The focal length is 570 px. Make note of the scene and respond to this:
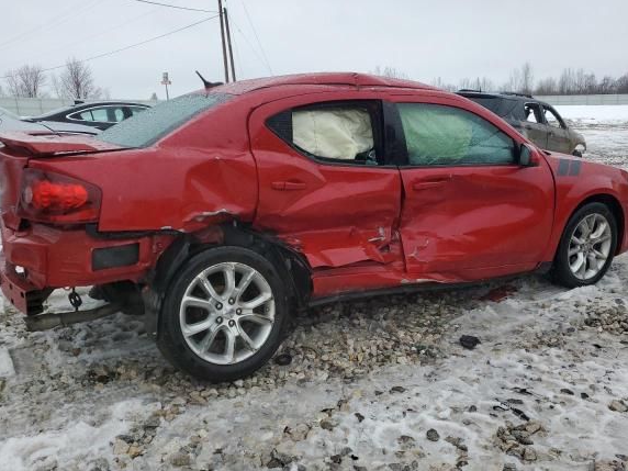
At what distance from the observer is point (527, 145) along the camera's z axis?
406 cm

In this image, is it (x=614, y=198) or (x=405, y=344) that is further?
(x=614, y=198)

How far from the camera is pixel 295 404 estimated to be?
2913 mm

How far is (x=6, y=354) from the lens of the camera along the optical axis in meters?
3.43

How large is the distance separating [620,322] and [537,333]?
649 mm

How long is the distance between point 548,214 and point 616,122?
36215 millimetres

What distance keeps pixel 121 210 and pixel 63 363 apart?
1.18m

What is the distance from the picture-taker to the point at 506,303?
430 centimetres

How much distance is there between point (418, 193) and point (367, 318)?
984mm

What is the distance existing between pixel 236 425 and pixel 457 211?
2011 millimetres

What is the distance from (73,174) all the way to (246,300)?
3.72 ft

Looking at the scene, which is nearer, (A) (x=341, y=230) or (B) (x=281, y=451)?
(B) (x=281, y=451)

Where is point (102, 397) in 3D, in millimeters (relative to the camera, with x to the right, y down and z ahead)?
(-1102, 847, 2955)

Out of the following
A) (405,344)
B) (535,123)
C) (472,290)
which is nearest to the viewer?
(405,344)

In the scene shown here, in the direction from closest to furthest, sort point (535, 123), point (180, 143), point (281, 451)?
1. point (281, 451)
2. point (180, 143)
3. point (535, 123)

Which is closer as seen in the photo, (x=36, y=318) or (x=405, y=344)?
(x=36, y=318)

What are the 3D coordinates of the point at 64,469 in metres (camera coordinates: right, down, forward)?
(-1.05, 0.98, 2.38)

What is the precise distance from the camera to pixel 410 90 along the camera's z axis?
3.73 metres

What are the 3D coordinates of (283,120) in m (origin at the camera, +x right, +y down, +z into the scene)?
(-0.17, -0.66, 3.25)

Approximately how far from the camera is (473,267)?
3915 millimetres

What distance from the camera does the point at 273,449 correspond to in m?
2.53

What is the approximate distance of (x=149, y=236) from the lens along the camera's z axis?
287 centimetres

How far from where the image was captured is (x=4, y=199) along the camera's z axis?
295 cm
